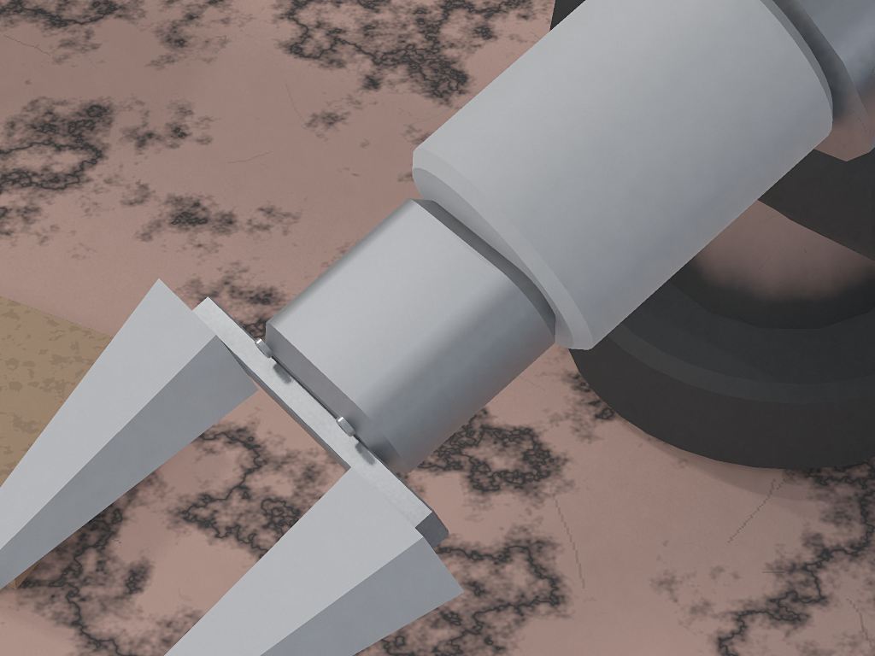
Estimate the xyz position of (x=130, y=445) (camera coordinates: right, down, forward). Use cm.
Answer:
(-6.8, 2.6, 55.0)

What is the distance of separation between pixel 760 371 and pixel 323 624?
0.836 feet

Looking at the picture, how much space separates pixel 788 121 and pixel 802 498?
220mm

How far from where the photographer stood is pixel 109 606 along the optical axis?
698mm

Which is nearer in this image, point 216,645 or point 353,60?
point 216,645

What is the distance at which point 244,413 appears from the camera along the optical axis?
755 mm

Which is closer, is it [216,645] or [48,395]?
[216,645]

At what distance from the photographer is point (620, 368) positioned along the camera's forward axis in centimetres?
73.6

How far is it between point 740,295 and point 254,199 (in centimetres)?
18.6

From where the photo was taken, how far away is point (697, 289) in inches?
28.99

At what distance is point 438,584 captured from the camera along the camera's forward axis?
19.76 inches

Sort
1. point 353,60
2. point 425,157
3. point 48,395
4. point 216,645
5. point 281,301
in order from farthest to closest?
point 353,60 > point 281,301 > point 48,395 > point 425,157 > point 216,645

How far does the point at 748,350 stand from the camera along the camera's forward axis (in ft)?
2.38

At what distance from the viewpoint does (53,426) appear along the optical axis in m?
0.56

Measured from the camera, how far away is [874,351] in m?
0.72

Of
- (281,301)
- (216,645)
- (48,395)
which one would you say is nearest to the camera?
(216,645)

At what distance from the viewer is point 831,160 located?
655mm

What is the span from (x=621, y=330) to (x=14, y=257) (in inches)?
8.22

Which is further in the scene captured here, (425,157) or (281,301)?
(281,301)

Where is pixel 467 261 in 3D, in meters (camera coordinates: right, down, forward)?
(0.006, -0.014, 0.530)

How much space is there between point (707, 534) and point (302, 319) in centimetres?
21.8

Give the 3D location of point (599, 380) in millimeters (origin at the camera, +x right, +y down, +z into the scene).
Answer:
(49, 16, 750)

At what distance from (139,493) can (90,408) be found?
0.588 feet
